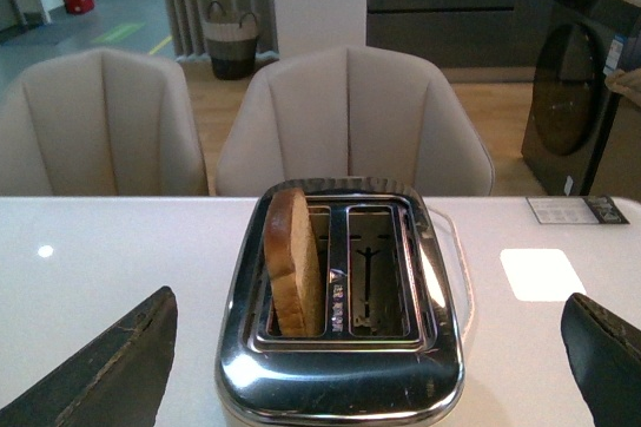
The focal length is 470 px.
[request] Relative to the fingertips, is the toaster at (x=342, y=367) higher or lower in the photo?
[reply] lower
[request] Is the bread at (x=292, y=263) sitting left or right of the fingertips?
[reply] left
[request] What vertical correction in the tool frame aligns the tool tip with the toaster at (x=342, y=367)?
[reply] down: 5.8 inches
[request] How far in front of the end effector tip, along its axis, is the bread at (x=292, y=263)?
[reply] 6.7 inches
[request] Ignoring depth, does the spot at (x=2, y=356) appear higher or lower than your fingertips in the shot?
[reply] lower
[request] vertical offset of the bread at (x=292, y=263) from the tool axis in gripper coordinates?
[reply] down: 4.7 inches
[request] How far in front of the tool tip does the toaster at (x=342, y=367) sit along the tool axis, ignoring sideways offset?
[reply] 4.3 inches
